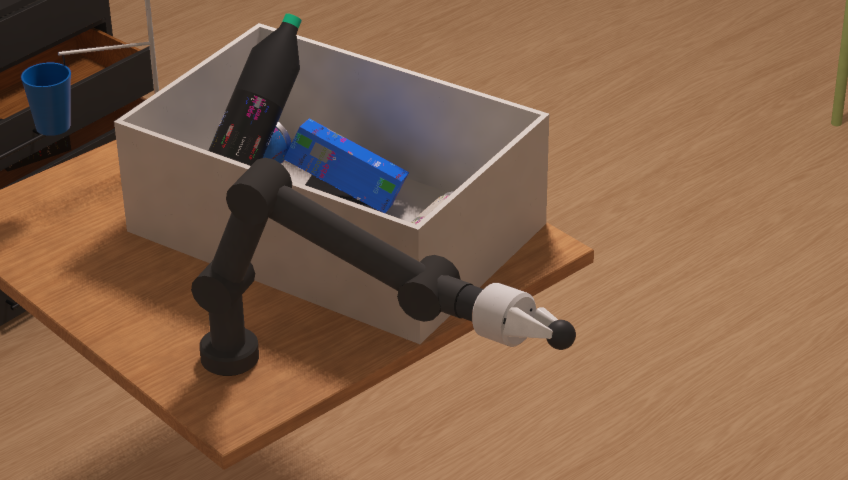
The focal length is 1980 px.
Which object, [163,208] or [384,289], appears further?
[163,208]

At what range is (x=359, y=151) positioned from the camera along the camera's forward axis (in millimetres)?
3405

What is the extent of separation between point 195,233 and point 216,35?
92.87 inches

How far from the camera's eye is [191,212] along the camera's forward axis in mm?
3279

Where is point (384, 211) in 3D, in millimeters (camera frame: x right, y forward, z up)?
(-68, 3385, 49)

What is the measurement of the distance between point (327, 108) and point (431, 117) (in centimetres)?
22.8

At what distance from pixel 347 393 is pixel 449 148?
0.571 metres

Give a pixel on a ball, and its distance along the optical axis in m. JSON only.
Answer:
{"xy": [561, 334], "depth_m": 2.770}

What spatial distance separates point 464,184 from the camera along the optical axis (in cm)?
310.5

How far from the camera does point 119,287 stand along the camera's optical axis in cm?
326.4

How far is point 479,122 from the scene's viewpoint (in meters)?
3.361

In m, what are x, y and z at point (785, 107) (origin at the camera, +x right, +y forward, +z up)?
(0.955, 5.221, 0.350)

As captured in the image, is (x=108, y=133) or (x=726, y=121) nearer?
(x=108, y=133)

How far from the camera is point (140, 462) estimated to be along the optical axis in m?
4.083

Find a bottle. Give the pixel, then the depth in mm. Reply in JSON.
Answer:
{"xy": [259, 95], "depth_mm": 3265}

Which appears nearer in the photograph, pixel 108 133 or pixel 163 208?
pixel 163 208

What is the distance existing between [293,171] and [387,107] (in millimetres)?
218

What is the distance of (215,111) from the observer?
11.483ft

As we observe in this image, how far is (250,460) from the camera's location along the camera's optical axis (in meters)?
4.084
